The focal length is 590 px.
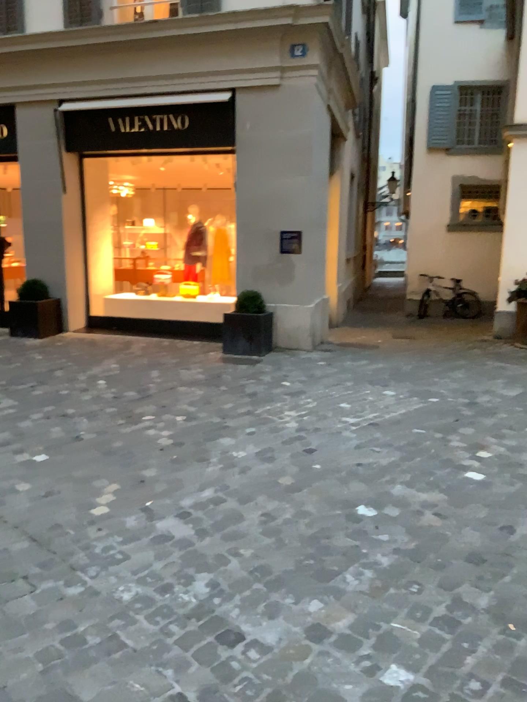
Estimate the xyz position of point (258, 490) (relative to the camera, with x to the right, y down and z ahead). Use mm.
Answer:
(-24, 795, 3156)

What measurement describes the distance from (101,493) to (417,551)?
1.63 metres

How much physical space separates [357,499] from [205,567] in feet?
3.19

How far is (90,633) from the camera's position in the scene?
2.01 metres

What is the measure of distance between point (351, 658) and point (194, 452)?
1.98 meters

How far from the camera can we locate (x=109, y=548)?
256cm

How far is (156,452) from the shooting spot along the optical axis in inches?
146

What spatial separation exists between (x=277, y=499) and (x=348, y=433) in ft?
3.87

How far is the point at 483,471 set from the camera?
3404 mm

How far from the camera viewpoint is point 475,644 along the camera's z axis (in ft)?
6.43

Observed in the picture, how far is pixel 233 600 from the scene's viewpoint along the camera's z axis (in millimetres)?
2189

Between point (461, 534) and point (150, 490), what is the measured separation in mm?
1577

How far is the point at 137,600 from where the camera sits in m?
2.19

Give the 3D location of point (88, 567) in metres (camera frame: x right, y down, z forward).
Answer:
(-0.72, 0.92, 2.42)

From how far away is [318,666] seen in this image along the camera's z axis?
6.12 ft

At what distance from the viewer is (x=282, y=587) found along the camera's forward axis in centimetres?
228

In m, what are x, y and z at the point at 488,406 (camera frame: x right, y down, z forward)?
(1.88, 0.52, 4.86)
